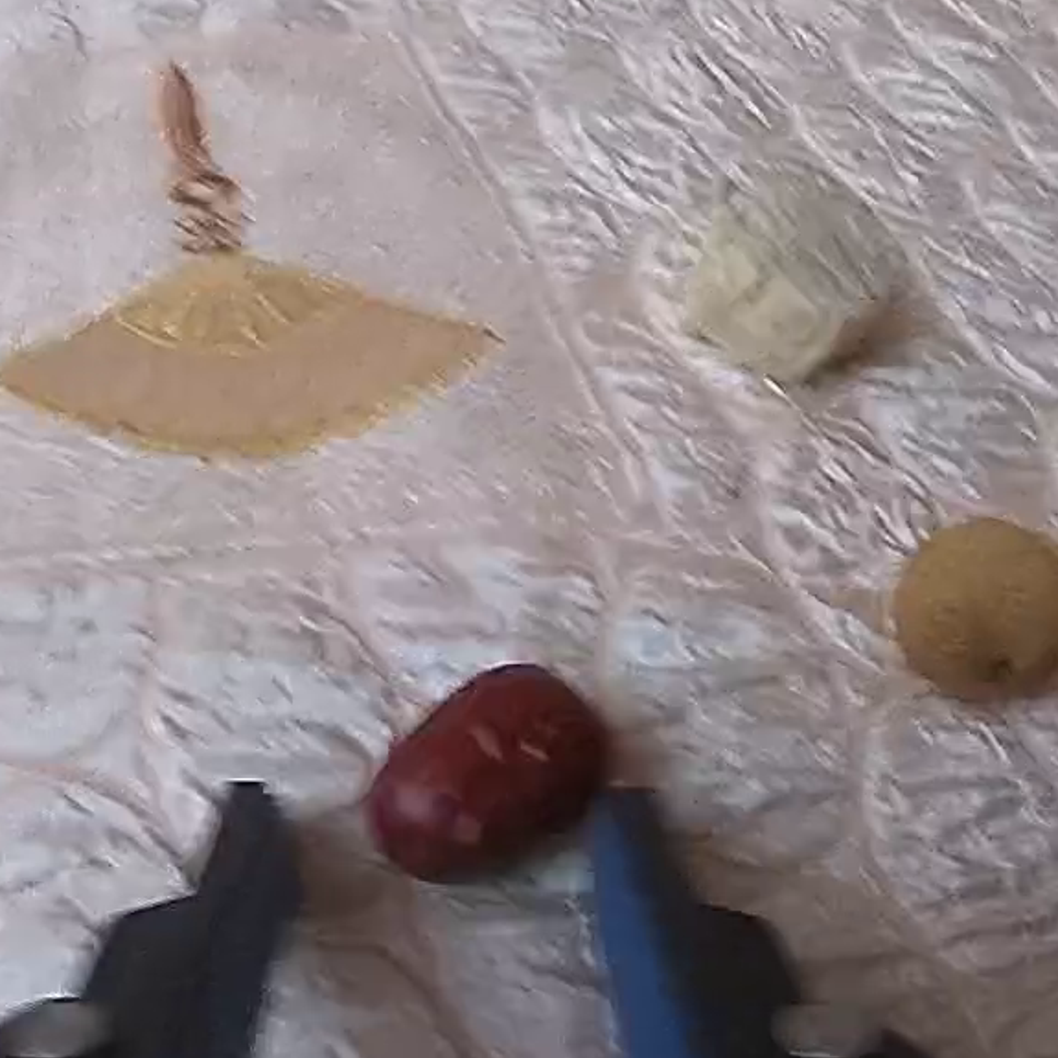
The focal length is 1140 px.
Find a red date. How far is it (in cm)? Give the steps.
Pixel: (503, 766)
Edges: (392, 861), (582, 698)
Size in pixels = √((582 − 392)² + (861 − 698)²) = 250 px
Real size ≈ 2.9 cm
Distance = focal length × real size / size in pixels = 1140 × 2.9 / 250 = 13.2 cm
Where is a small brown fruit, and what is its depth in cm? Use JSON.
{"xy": [983, 600], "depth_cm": 13.1}
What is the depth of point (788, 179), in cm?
20.4
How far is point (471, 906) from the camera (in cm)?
12.6
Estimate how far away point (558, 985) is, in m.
0.12
